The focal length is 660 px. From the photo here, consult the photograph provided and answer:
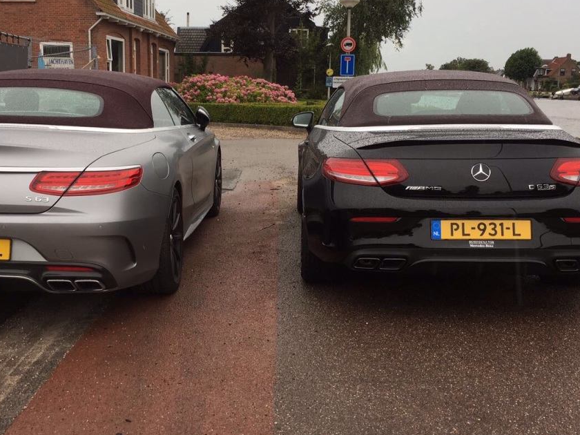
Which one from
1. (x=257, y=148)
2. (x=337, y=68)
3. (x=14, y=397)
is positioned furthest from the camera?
(x=337, y=68)

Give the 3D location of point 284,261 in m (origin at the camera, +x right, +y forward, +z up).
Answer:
(-0.05, 5.36, -0.35)

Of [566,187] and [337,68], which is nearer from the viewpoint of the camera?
[566,187]

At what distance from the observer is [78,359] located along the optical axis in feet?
11.1

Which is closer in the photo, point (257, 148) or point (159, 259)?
point (159, 259)

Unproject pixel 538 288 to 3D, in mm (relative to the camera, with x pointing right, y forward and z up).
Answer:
(1732, 4766, -492)

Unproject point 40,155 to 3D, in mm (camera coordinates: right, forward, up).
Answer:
(-1299, 3374, 321)

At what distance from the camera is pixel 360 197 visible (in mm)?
3791

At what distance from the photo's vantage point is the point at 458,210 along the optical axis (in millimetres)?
3731

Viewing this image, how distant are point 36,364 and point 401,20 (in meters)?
45.9

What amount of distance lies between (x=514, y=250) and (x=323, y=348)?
46.5 inches

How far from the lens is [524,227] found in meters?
3.75

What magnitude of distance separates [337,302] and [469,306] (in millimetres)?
839

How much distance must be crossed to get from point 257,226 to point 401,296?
2.42m

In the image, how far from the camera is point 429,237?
3.74 m

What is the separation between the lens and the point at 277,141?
16815 millimetres

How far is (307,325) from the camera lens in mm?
3937

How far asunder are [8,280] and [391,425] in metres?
2.00

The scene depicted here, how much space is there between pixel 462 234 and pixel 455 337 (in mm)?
589

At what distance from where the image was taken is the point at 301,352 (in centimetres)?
354

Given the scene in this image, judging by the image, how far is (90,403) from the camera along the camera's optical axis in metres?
2.91

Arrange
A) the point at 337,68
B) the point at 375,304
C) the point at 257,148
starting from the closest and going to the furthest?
the point at 375,304, the point at 257,148, the point at 337,68
